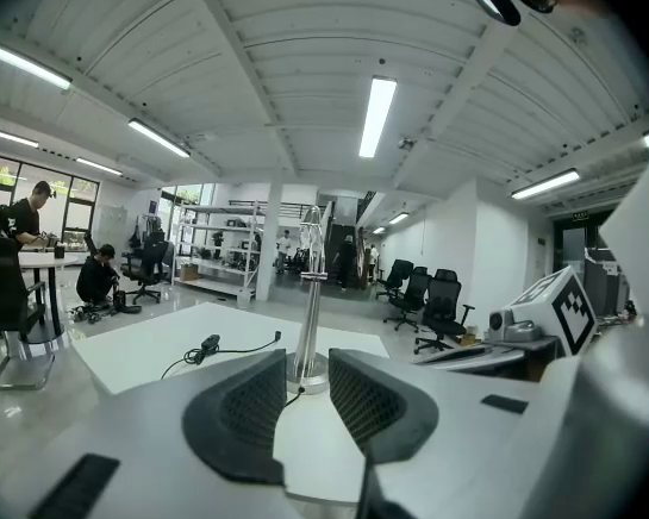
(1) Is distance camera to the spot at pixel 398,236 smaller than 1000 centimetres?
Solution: Yep
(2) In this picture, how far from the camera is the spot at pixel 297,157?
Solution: 304 centimetres
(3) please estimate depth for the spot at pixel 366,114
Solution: 145 centimetres
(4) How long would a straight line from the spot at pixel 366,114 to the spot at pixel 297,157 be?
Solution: 189 centimetres
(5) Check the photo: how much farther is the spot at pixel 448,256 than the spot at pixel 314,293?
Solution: 286 centimetres
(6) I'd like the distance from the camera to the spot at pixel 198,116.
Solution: 178 centimetres
